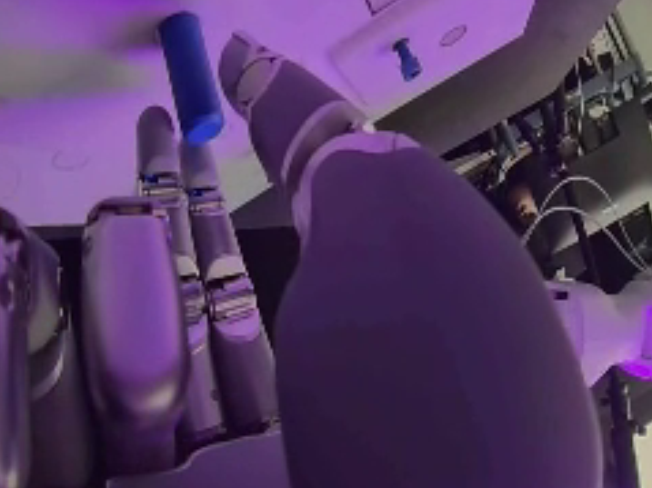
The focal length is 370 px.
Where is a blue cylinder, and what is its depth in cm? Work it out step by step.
Position in the image: (192, 74)
Opposite edges: (176, 16), (207, 140)
Size in the image = sqrt((207 - 176)^2 + (140 - 16)^2) = 128 px
True size: about 4.2 cm
Distance from the camera = focal length * true size / size in the image = 370 * 4.2 / 128 = 12.1 cm
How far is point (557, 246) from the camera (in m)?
1.266
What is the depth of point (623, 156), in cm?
114.1
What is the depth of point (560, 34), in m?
0.339
